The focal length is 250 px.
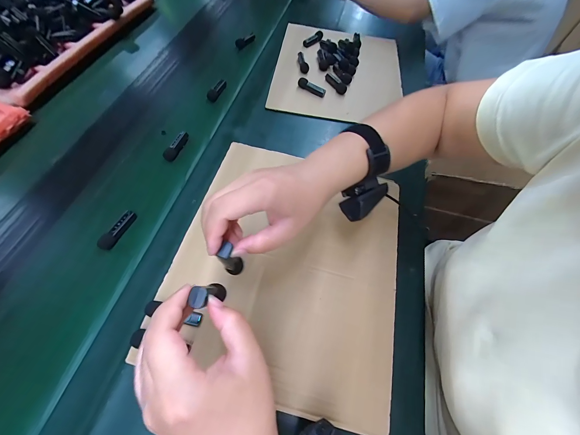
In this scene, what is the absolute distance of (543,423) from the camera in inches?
7.04

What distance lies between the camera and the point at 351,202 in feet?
0.99

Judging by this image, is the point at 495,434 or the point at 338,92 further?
the point at 338,92

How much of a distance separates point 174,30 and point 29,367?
147.4cm

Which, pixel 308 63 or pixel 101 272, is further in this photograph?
pixel 308 63

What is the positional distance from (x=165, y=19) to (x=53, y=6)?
760 millimetres

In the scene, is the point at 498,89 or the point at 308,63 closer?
the point at 498,89

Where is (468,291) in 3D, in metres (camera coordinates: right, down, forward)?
(0.181, 0.075, 0.258)

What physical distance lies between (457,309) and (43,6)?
39.98 inches

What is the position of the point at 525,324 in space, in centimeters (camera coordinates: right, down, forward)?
(19.3, 8.8, 20.9)

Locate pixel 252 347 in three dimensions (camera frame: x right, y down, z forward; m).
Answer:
(-0.027, 0.093, 0.181)

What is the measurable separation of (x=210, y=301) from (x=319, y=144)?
0.38m

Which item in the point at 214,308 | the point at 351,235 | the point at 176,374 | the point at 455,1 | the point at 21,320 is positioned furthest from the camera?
the point at 455,1

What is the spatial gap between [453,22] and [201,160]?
70.0 cm

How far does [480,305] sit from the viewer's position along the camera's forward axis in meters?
0.24

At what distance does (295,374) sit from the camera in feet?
0.95

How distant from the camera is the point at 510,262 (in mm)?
225

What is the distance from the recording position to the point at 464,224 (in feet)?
2.31

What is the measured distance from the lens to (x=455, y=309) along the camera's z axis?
27.7 centimetres

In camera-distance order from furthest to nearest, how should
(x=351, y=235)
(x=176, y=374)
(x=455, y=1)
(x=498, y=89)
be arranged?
(x=455, y=1), (x=351, y=235), (x=498, y=89), (x=176, y=374)

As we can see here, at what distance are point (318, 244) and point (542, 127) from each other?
0.838 ft

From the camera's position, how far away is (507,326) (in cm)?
21.9

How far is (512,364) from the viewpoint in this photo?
0.684ft
